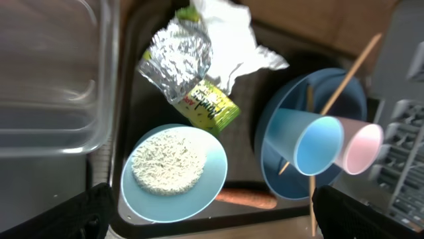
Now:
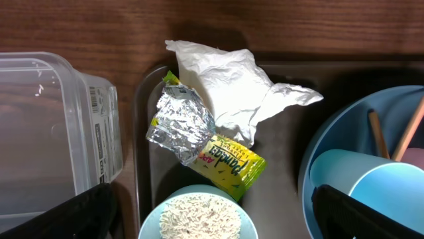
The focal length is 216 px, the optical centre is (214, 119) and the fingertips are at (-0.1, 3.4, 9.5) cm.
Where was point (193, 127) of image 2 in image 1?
[183, 69]
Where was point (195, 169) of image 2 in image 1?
[178, 109]
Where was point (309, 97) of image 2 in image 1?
[278, 64]
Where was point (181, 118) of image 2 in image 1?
[174, 58]
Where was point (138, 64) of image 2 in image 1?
out of view
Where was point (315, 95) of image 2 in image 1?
[283, 62]
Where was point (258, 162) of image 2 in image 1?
[232, 109]
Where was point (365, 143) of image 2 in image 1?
[299, 108]
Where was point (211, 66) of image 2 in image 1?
[217, 14]
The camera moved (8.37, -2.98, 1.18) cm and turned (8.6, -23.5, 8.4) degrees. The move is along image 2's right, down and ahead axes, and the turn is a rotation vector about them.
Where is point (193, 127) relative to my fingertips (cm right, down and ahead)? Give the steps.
In image 1: (183, 69)
Lens distortion: small
With the camera's turn undone = (183, 69) rotated by (-8.6, 23.5, -8.4) degrees = (268, 100)
Shift in x = 268 - 193 = 75 px
Pixels from centre = 268 - 214 = 54 px
Depth = (focal length * move right - pixels from centre * move ahead) / shift = (216 * 8.37 - 54 * 1.18) / 75 = (1807.92 - 63.72) / 75 = 1744.2 / 75 = 23.3 cm
Right of the camera = (x - centre x) * depth / focal length = (193 - 214) * 23.3 / 216 = -2.3 cm
Down from the camera = (y - centre y) * depth / focal length = (127 - 119) * 23.3 / 216 = 0.9 cm
From the fingertips = (right, down, depth) - fingertips = (-2.3, 0.9, 23.3) - (-0.1, 3.4, 9.5) = (-2.2, -2.5, 13.8) cm
Between the fingers? no
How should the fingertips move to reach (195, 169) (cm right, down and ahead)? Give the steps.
In image 1: (178, 109)
Lens distortion: small
With the camera's turn undone = (178, 109) rotated by (-8.6, 23.5, -8.4) degrees = (269, 141)
Shift in x = 269 - 195 = 74 px
Pixels from centre = 269 - 214 = 55 px
Depth = (focal length * move right - pixels from centre * move ahead) / shift = (216 * 8.37 - 55 * 1.18) / 74 = (1807.92 - 64.9) / 74 = 1743.02 / 74 = 23.6 cm
Right of the camera = (x - centre x) * depth / focal length = (195 - 214) * 23.6 / 216 = -2.1 cm
Down from the camera = (y - centre y) * depth / focal length = (169 - 119) * 23.6 / 216 = 5.5 cm
From the fingertips = (right, down, depth) - fingertips = (-2.1, 5.5, 23.6) - (-0.1, 3.4, 9.5) = (-2.0, 2.1, 14.1) cm
Between the fingers? no
